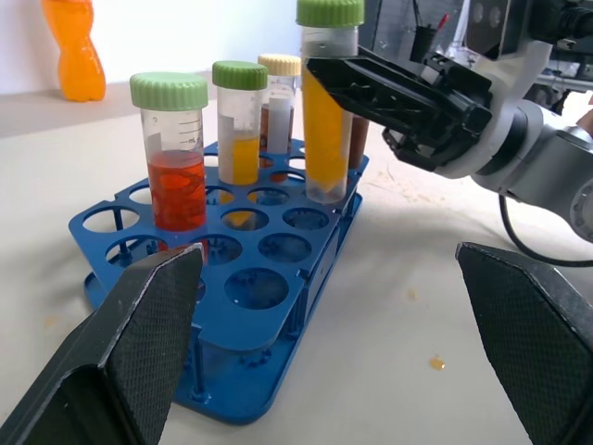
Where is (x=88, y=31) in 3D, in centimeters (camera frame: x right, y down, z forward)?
(-30.6, -28.3, 52.9)

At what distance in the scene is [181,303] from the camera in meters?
0.085

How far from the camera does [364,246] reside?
0.283 metres

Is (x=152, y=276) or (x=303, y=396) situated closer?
(x=152, y=276)

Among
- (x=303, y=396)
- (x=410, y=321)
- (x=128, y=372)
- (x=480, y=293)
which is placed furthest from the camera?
(x=410, y=321)

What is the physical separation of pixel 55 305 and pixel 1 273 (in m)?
0.051

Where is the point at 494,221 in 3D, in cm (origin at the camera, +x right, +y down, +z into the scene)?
(18.7, -0.3, 34.3)

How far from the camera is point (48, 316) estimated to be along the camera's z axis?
19.1 cm

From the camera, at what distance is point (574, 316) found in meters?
0.063

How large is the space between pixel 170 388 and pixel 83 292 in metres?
0.163

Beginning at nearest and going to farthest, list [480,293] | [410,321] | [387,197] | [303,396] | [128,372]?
[128,372] → [480,293] → [303,396] → [410,321] → [387,197]

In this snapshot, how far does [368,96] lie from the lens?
0.188 metres

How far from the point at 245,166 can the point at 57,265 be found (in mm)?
134

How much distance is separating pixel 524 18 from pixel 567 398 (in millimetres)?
183

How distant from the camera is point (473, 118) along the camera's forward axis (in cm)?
18.7

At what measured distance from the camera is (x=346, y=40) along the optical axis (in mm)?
186

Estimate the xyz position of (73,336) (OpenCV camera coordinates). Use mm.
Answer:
(-38, 19, 62)

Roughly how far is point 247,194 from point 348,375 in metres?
0.130

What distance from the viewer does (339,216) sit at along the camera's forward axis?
0.229 m

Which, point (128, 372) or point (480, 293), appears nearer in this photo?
point (128, 372)

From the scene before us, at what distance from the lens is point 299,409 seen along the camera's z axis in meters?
0.161

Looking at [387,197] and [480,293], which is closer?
[480,293]

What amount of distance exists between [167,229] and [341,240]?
5.32 inches
